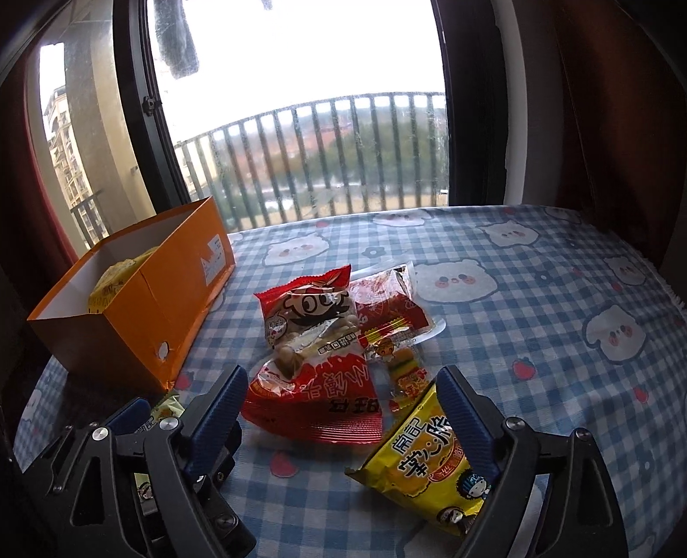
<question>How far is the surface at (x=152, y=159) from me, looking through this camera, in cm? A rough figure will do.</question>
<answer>I'd estimate 51 centimetres.</answer>
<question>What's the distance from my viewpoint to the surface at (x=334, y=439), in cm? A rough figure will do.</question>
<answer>I'd say 16 centimetres.</answer>
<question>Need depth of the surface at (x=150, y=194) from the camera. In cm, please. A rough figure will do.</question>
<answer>The surface at (x=150, y=194) sits about 56 centimetres away.</answer>
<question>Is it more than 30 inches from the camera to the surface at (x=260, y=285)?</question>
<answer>no</answer>
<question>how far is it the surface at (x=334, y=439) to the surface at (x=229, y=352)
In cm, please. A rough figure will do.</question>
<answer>Somewhere around 15 centimetres.</answer>
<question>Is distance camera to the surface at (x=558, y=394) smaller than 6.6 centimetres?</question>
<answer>no</answer>
